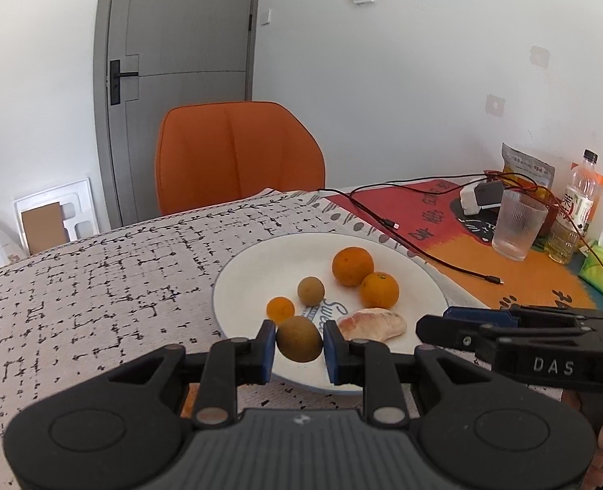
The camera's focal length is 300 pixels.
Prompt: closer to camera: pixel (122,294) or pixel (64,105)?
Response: Pixel (122,294)

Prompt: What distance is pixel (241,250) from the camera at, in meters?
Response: Approximately 0.361 meters

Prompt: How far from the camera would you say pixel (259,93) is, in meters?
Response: Approximately 1.516 meters

